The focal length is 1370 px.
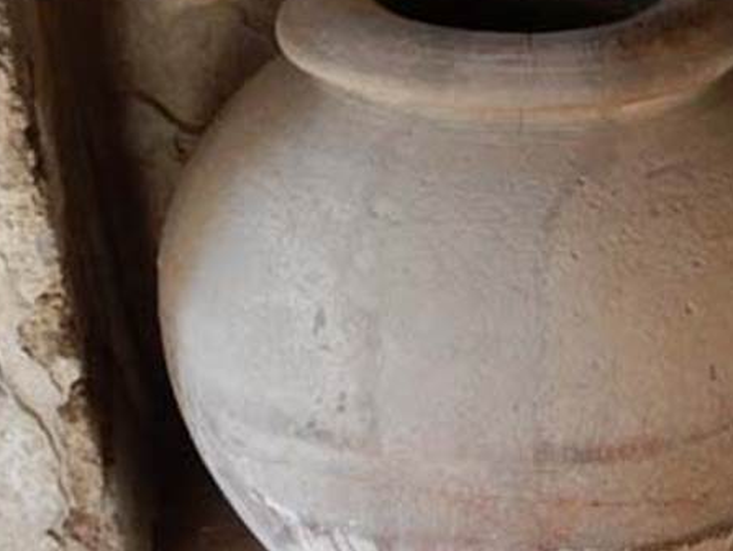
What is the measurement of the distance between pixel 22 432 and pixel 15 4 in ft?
1.34

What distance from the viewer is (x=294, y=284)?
1198mm

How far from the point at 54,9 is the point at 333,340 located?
592mm

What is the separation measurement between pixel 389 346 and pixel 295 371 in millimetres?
92

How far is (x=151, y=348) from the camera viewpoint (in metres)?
1.77

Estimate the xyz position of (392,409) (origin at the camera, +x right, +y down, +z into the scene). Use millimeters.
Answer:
(22, 113, 1154)

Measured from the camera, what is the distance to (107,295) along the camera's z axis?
162 cm

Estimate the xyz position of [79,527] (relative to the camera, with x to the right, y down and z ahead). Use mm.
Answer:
(-298, 262, 1441)

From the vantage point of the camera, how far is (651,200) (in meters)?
1.15

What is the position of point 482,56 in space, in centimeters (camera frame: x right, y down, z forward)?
(10, -18, 115)

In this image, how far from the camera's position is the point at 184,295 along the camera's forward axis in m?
1.31

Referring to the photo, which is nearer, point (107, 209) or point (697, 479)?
point (697, 479)

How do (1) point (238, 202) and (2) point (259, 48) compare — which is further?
(2) point (259, 48)

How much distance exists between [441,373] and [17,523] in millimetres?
526

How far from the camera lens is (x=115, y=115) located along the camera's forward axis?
164cm

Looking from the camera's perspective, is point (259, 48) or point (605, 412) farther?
point (259, 48)

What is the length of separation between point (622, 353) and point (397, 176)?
244 mm

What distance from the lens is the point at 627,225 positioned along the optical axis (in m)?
1.14

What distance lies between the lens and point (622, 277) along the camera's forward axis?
3.70 ft

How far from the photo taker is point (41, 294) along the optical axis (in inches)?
51.6

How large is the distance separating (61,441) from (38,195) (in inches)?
10.5
